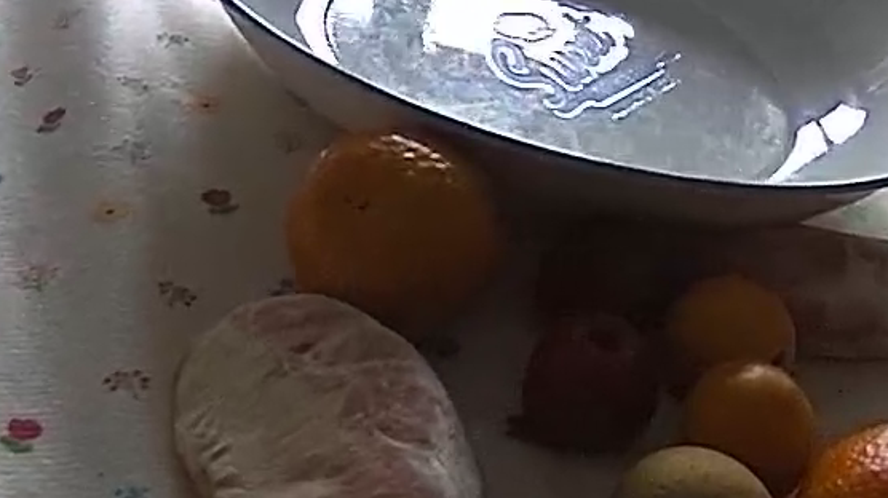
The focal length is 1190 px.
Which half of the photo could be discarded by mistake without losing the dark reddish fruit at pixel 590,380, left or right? left
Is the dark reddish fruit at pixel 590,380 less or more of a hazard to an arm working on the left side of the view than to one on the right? less
